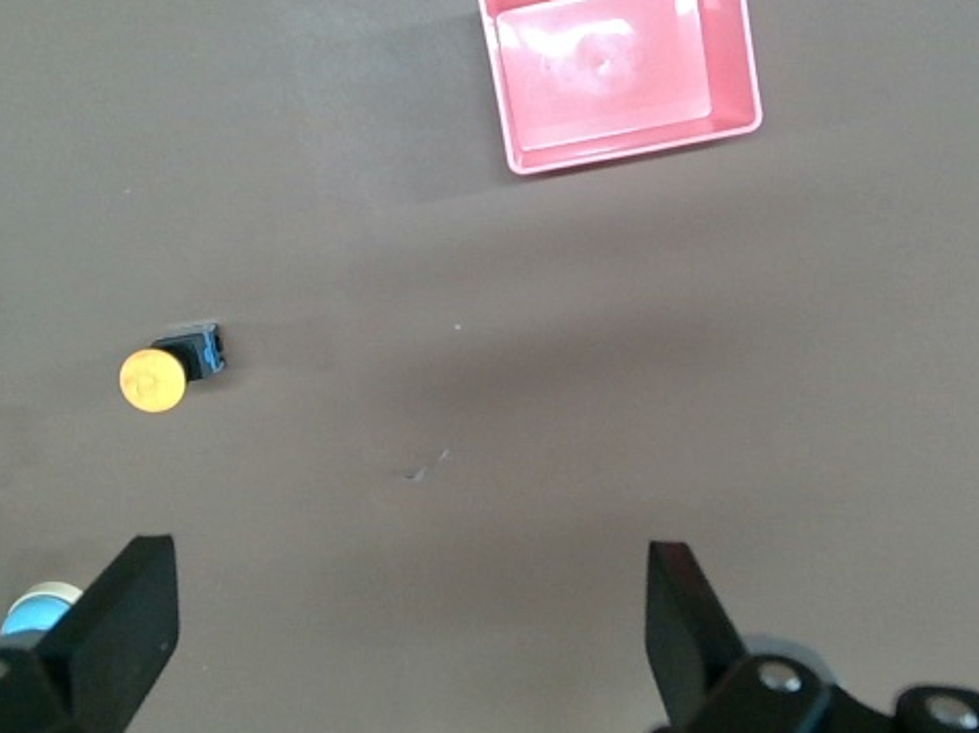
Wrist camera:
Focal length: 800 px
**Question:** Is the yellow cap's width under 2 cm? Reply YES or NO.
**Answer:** NO

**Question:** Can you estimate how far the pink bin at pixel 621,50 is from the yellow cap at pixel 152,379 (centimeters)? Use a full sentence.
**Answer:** The 3D distance between the yellow cap at pixel 152,379 and the pink bin at pixel 621,50 comes to 35.1 cm.

